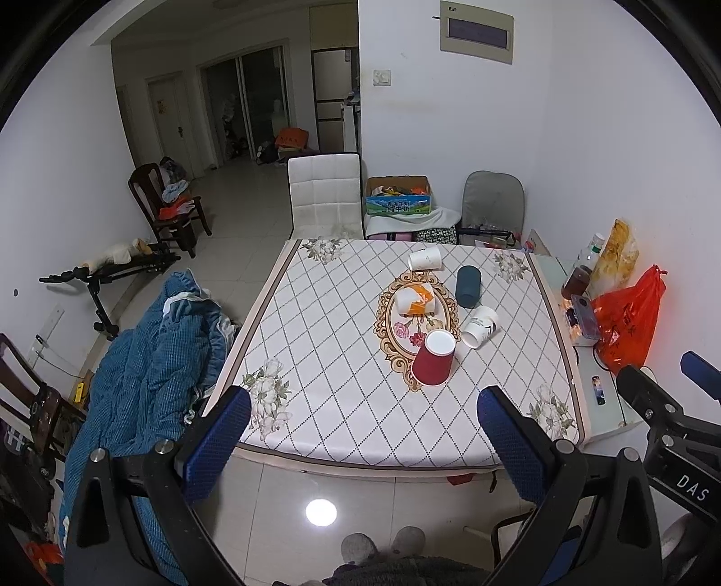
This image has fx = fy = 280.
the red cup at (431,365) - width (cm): 7.0
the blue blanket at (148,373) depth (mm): 854
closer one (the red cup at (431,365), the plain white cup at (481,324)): red cup
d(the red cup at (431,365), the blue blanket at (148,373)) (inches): 42.3
